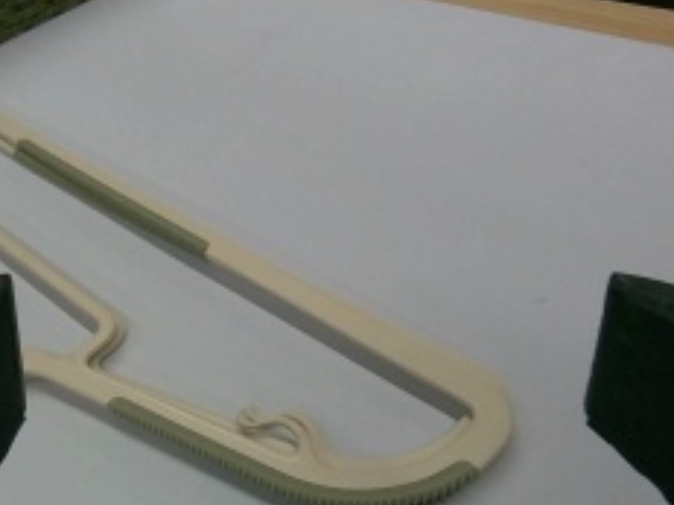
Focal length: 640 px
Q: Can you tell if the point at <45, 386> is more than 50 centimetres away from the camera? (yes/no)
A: No.
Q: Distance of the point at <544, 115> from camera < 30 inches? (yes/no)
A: Yes.
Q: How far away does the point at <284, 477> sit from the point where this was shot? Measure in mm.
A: I'd say 199 millimetres.
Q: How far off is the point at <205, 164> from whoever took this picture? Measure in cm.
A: 32.4 centimetres, roughly.
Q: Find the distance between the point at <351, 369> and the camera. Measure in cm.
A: It's 23.1 centimetres away.
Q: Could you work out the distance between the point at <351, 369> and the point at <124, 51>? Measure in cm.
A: Just about 30.2 centimetres.
